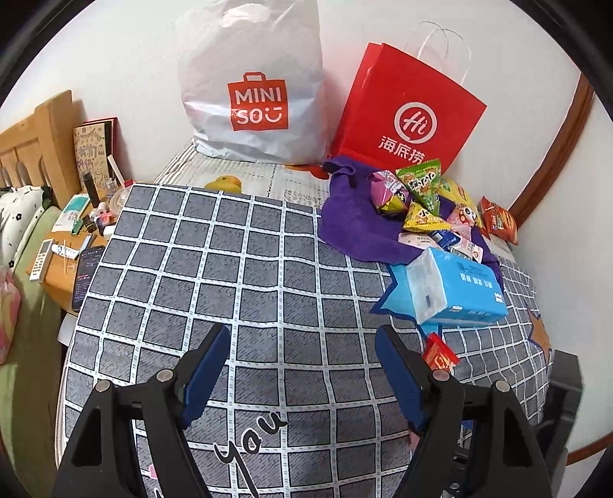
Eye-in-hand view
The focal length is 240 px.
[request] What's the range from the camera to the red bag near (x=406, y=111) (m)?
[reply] 0.318 metres.
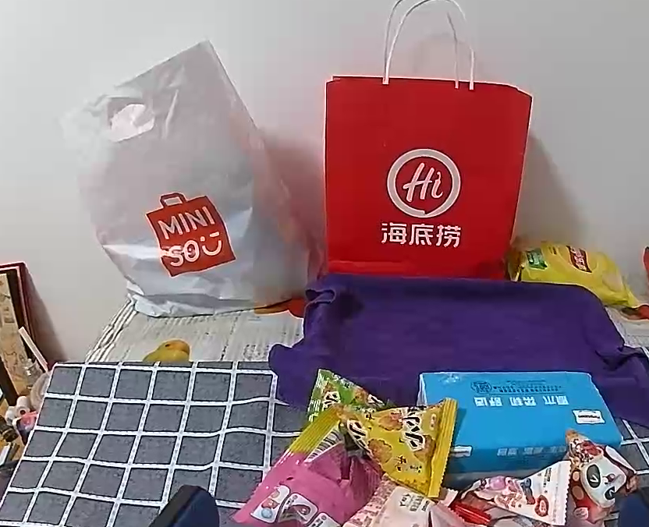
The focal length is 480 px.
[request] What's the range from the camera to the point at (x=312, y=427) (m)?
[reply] 0.322 metres.
